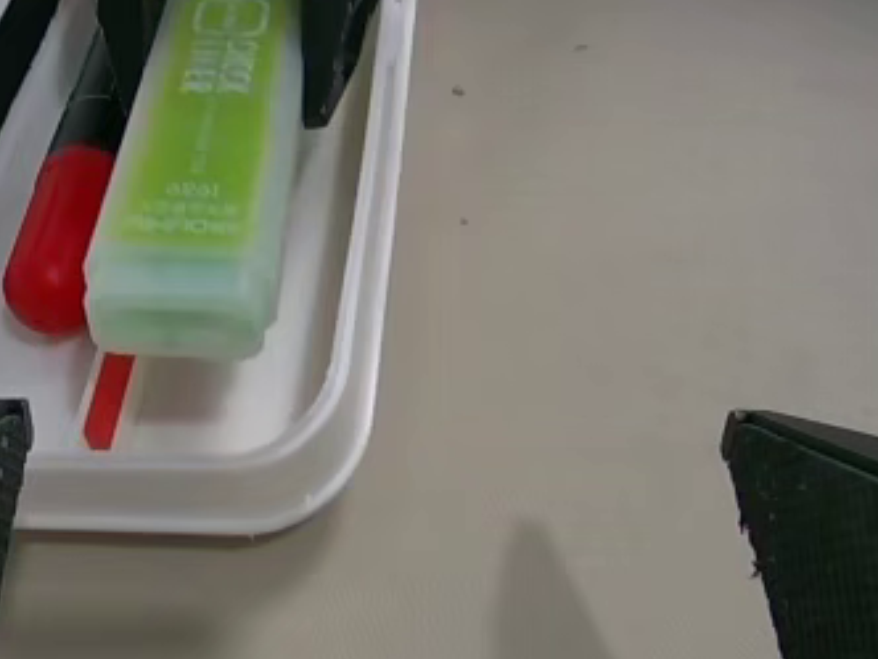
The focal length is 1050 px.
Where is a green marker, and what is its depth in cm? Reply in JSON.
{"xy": [197, 165], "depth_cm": 14.9}
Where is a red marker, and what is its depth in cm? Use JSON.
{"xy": [59, 226], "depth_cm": 16.9}
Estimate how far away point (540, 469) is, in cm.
14.6
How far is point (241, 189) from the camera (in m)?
0.15
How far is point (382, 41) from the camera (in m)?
0.19
